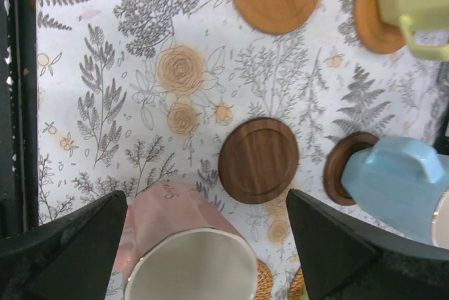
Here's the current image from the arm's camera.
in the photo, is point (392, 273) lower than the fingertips yes
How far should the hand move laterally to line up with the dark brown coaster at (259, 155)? 53 mm to the right
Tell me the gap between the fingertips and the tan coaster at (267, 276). 228 mm
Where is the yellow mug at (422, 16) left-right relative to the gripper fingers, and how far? 183 mm to the right
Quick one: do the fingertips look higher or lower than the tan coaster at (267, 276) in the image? higher
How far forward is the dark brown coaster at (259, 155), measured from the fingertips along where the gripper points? 105 mm
